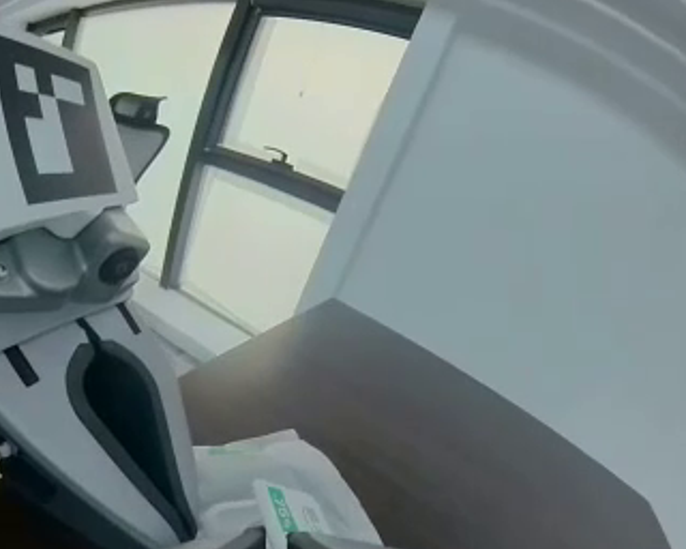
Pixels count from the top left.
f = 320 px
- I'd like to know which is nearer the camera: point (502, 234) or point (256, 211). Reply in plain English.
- Point (502, 234) is nearer.
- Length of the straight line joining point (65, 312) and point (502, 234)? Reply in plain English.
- roughly 124.7 cm
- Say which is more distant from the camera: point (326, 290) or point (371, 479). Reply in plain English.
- Point (326, 290) is farther.
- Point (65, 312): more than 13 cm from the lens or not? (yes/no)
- No
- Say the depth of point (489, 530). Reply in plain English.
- Roughly 23.0 cm.
